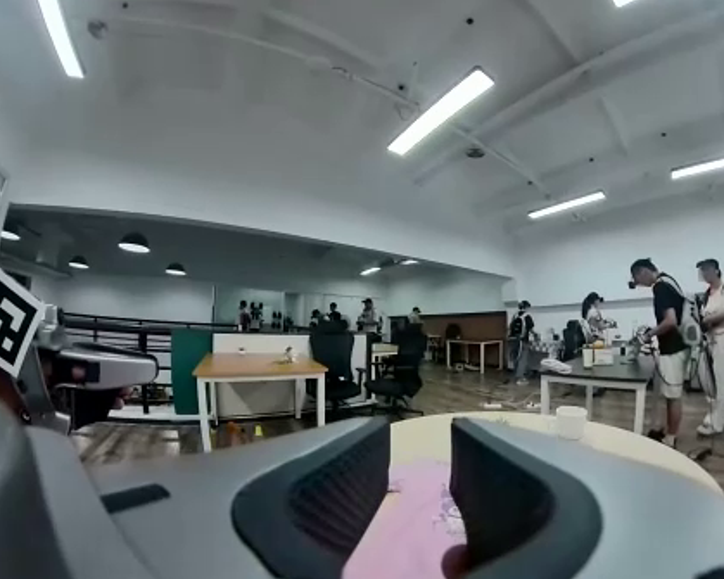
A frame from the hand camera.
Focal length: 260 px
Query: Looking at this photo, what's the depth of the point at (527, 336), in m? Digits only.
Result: 3.936
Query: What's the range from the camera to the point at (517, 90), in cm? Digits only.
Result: 204.1
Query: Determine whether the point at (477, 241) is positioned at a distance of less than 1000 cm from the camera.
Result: yes
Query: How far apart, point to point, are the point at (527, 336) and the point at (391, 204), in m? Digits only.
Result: 3.260
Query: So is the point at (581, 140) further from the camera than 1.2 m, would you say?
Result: yes
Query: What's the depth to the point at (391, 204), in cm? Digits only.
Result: 380.7
